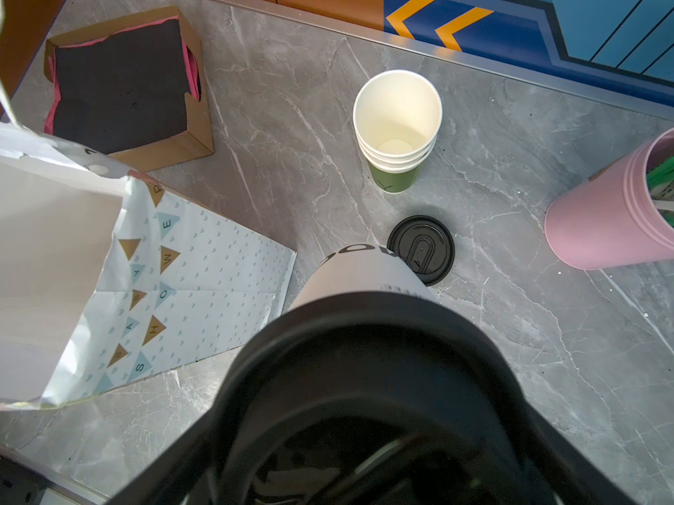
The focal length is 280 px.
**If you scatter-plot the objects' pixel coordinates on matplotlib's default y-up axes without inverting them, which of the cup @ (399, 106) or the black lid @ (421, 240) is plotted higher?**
The black lid.

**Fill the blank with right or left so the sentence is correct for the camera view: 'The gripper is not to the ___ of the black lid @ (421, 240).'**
Right.

